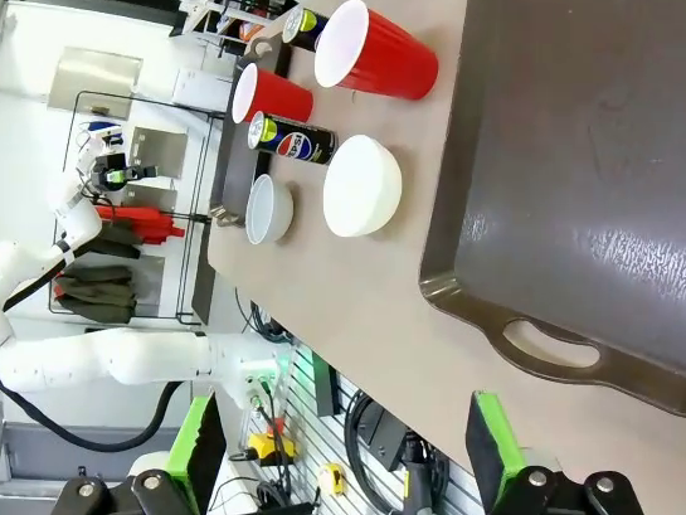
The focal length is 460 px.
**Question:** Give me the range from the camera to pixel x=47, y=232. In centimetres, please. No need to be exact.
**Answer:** 369

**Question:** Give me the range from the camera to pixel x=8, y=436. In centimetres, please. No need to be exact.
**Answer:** 369

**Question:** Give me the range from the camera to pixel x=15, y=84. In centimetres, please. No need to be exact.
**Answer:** 321

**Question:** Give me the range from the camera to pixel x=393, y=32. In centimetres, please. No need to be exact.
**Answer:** 41

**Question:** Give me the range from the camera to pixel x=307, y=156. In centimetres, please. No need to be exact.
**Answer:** 61

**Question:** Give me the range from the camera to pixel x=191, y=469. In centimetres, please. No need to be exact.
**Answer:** 10

